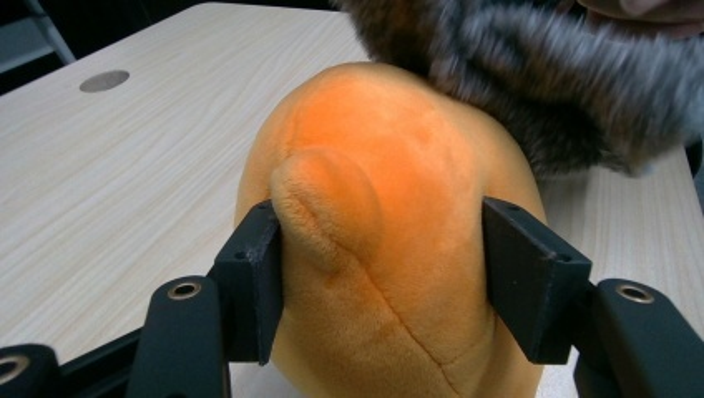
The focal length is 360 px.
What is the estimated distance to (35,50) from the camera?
62.35 inches

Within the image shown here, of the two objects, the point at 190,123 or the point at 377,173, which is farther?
the point at 190,123

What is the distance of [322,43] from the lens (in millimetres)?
409

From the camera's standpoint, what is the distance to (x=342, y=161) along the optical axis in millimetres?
77

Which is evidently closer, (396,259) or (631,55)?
(396,259)

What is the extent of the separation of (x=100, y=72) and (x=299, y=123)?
1.411ft

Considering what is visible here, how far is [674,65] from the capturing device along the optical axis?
104 mm

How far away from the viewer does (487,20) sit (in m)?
0.118

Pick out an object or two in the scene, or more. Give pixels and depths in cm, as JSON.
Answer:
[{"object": "plush toy", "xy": [391, 224], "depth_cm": 7.7}]

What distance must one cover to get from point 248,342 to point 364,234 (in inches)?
1.23

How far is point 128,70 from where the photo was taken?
0.399 m

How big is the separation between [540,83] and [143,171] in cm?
26.5

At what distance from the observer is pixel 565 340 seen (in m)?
0.066

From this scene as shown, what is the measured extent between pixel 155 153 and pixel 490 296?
0.279 meters

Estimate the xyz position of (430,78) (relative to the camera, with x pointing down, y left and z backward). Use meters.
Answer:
(-0.043, -0.028, -0.128)

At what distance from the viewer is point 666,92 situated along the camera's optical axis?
0.105 m

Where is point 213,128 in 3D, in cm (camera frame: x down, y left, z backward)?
(-6.0, 11.7, -30.2)

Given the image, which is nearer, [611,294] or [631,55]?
[611,294]
